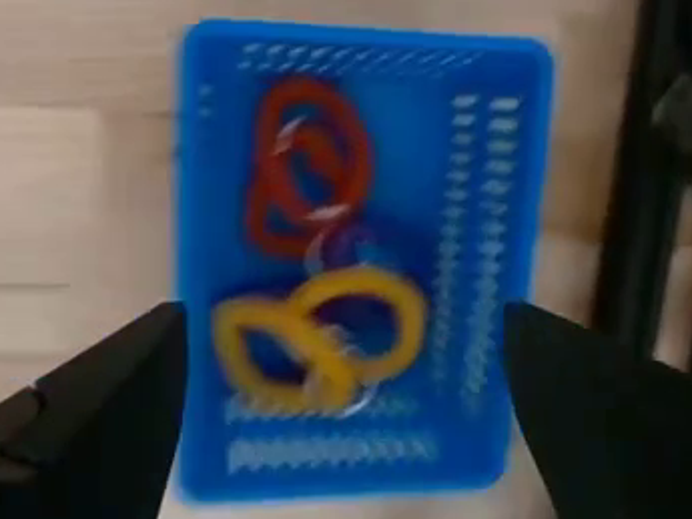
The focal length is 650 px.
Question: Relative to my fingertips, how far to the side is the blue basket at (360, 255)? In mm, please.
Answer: right 15 mm

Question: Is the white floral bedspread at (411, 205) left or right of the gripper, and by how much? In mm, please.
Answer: not visible

